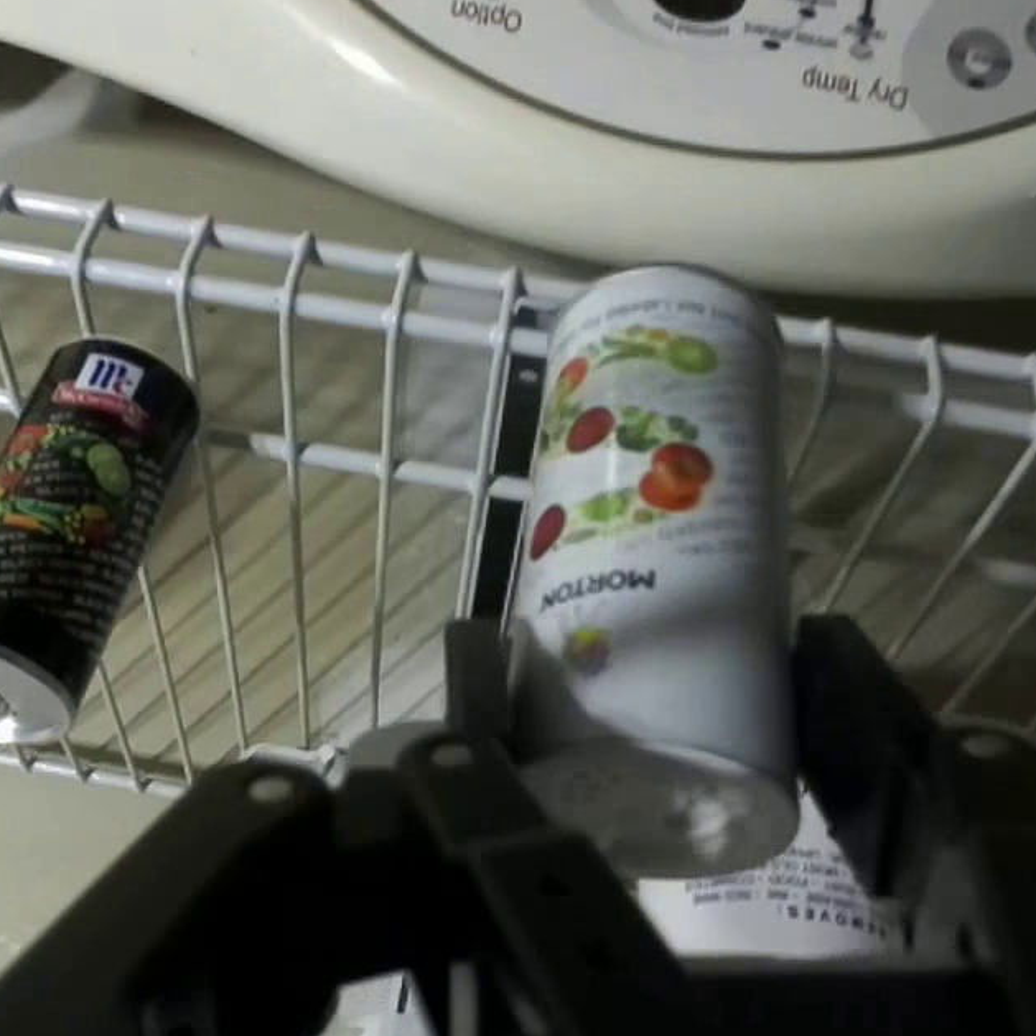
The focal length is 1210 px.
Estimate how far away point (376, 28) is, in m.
0.419
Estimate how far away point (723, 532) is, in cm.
16.7
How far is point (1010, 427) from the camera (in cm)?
27.9
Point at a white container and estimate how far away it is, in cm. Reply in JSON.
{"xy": [658, 509], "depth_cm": 16.9}
